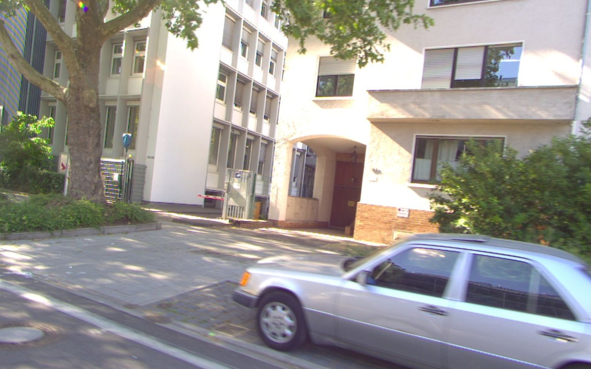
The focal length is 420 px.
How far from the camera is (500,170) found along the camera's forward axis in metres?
10.9

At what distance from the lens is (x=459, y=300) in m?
3.70

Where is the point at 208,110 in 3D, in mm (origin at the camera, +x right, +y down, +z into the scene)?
(-5295, -4325, 25729)

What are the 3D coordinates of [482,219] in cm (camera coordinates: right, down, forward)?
(466, 84, 1039)

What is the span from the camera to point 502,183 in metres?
10.7

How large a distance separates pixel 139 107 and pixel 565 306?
72.3 feet

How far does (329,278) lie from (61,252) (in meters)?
6.35

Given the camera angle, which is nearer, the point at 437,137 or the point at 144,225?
the point at 144,225

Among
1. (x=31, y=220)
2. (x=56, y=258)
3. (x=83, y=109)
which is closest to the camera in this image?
(x=56, y=258)

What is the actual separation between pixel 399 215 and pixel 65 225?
10696 millimetres

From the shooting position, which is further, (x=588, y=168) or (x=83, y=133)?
(x=83, y=133)

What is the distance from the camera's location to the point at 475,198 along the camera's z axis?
35.1ft

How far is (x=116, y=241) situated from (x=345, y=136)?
10207 mm

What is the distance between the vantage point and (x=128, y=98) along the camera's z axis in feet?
74.8

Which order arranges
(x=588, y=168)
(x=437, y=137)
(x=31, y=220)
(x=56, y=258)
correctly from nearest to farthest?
(x=56, y=258)
(x=31, y=220)
(x=588, y=168)
(x=437, y=137)

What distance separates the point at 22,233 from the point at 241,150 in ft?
68.5

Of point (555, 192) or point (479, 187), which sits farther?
point (479, 187)

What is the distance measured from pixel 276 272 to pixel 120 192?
18966 millimetres

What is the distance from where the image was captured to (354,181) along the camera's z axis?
895 inches

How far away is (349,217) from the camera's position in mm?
22829

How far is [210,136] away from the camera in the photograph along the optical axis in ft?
85.6

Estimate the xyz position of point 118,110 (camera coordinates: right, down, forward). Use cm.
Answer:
(-969, -385, 2316)

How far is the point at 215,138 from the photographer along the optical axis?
28265 mm
